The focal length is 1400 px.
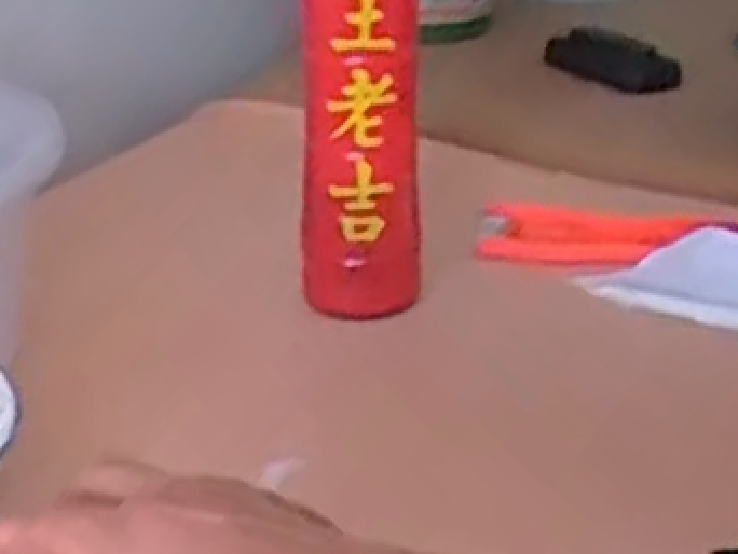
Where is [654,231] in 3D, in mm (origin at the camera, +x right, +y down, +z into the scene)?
(159, -25, 795)

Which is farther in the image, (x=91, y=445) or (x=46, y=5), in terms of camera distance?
(x=46, y=5)

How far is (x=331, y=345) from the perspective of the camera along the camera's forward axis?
2.873ft

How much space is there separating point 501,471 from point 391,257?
21.4 cm

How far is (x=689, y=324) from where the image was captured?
2.360ft

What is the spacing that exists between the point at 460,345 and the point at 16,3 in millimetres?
721

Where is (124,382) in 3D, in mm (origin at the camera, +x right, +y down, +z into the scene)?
(-171, 74, 972)

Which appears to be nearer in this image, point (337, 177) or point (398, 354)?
point (337, 177)

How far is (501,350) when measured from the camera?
81.2 centimetres

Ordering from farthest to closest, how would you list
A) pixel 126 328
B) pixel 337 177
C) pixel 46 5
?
pixel 46 5, pixel 126 328, pixel 337 177

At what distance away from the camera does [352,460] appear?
90.5 cm

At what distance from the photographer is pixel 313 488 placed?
92.0cm

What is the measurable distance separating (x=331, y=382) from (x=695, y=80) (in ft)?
1.03

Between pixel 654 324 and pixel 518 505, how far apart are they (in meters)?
0.20

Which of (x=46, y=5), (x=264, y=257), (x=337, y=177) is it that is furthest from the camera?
(x=46, y=5)

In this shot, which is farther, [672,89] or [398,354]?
[672,89]

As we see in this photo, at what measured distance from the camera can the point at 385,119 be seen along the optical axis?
27.04 inches

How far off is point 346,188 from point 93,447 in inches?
15.34

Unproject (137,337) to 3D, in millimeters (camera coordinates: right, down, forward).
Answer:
(-159, 42, 954)

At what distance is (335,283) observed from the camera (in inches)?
28.24

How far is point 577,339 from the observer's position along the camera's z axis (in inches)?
30.48

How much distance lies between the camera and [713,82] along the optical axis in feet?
3.01
